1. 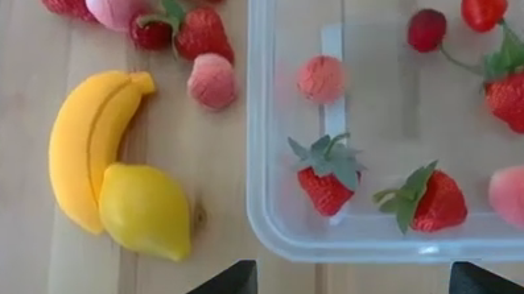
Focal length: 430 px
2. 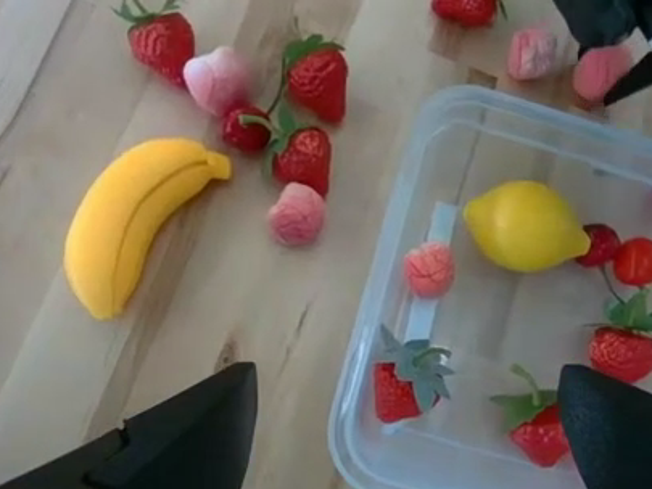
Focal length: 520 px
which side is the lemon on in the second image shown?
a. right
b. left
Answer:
a.
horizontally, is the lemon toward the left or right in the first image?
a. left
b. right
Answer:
a.
